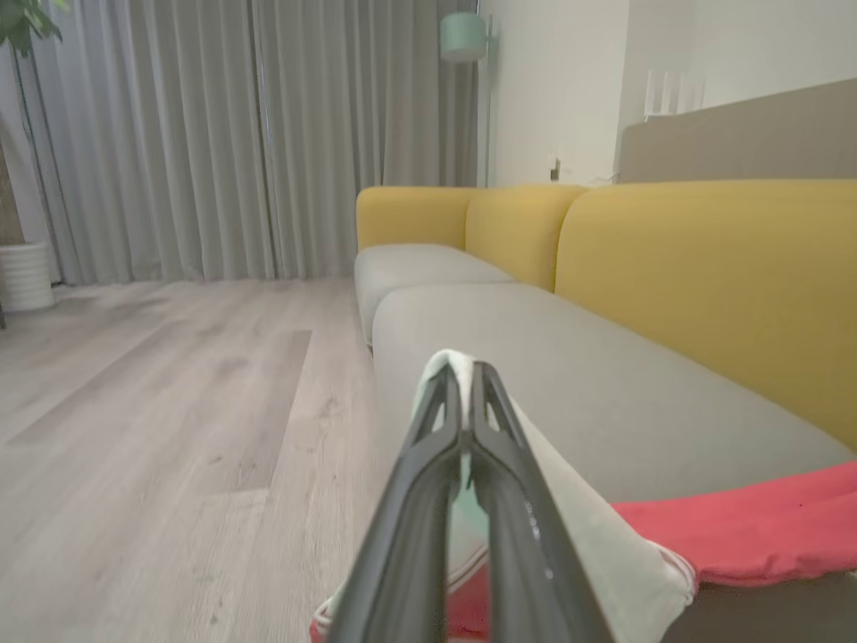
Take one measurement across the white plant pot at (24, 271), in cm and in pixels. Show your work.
Real size ~ 35.5 cm
Endpoints: (22, 244), (29, 310)
Size in pixels = sqrt((29 - 22)**2 + (310 - 244)**2) = 66 px
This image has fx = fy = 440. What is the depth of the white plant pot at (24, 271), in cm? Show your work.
Depth = focal length * real size / size in pixels = 440 * 35.5 / 66 = 236.7 cm
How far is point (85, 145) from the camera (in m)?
2.74
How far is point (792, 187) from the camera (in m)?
0.72
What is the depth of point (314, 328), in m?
2.09
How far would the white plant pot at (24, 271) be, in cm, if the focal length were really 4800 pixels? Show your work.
Depth = focal length * real size / size in pixels = 4800 * 35.5 / 66 = 2581.8 cm
